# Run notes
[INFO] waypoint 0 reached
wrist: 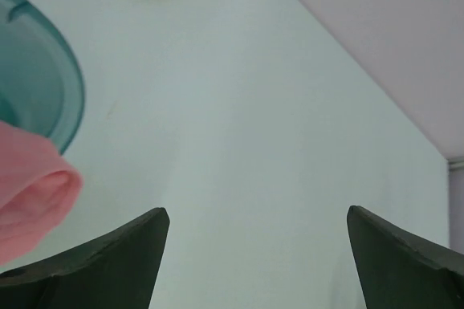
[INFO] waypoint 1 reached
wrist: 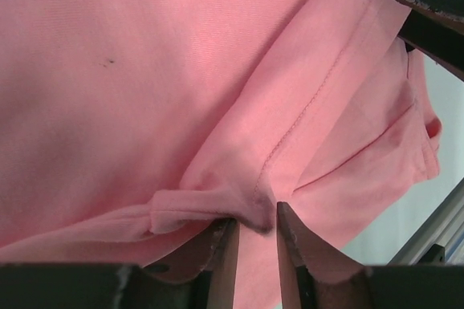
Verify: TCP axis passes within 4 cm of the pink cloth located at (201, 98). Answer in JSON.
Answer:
{"result": false}
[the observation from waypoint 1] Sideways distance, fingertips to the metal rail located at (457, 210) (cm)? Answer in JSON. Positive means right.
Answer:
{"right_cm": 23.7}
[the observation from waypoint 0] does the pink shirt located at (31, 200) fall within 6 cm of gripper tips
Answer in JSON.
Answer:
{"result": false}
